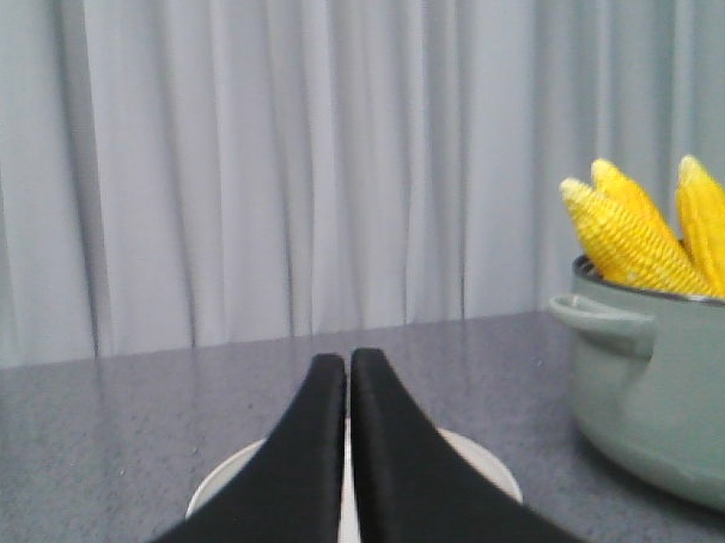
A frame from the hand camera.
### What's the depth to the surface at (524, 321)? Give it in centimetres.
Looks like 81.8 centimetres.

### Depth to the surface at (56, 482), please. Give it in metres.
The surface at (56, 482) sits about 0.464 metres away.

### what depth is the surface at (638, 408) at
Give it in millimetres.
The surface at (638, 408) sits about 382 millimetres away.

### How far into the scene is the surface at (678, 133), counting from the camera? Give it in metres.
Somewhere near 0.864 metres.

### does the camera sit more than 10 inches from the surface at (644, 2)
Yep.

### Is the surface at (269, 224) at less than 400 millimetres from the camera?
Nope.

